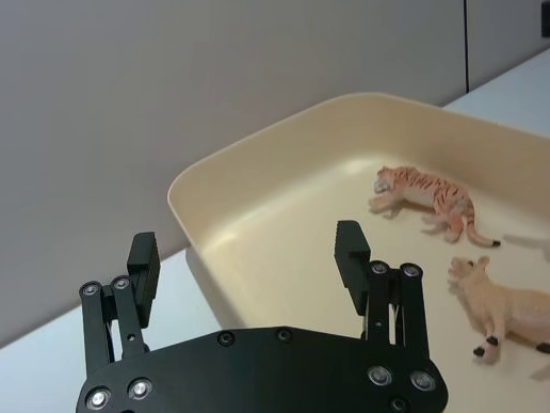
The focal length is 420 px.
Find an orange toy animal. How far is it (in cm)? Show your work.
Position in the image: (403, 183)
Edge pixels: (432, 223), (449, 182)
Apparent size = sqrt((449 - 432)^2 + (223 - 182)^2) = 44 px
True size: about 3.8 cm
Distance = focal length * true size / apparent size = 420 * 3.8 / 44 = 36.3 cm
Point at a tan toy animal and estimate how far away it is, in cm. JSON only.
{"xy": [503, 310], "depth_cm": 26.0}
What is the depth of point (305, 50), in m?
0.424
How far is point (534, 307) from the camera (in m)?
0.257
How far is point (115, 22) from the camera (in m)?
0.335
